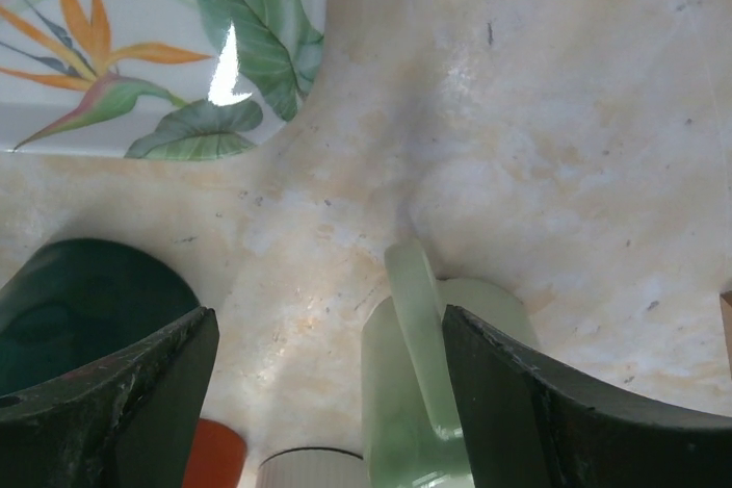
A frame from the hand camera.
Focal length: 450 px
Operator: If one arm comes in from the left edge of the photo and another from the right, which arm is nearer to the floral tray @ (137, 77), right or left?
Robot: Left
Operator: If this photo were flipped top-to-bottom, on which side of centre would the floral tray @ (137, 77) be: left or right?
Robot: Left
